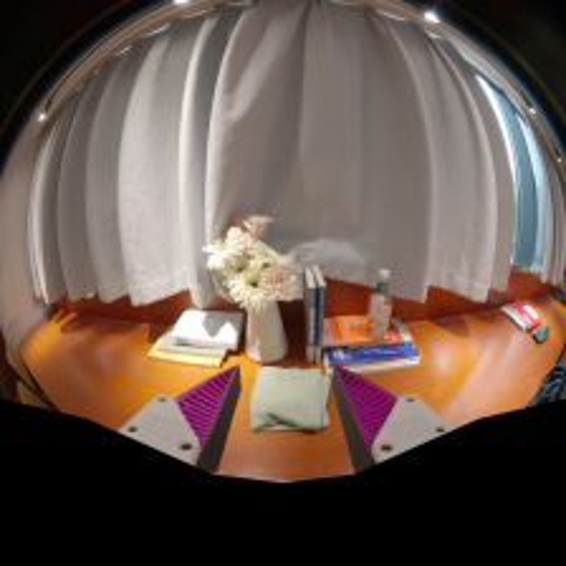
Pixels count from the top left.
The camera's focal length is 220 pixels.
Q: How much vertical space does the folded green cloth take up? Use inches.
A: 1.4 inches.
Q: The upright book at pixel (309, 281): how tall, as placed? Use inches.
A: 9.4 inches.
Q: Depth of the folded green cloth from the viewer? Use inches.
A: 19.0 inches.
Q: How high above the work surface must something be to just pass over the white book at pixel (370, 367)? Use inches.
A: 0.6 inches.
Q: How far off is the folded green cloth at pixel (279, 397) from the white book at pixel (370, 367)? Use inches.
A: 10.3 inches.
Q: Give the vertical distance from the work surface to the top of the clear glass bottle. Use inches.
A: 9.7 inches.
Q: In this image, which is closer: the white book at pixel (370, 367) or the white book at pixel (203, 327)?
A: The white book at pixel (370, 367).
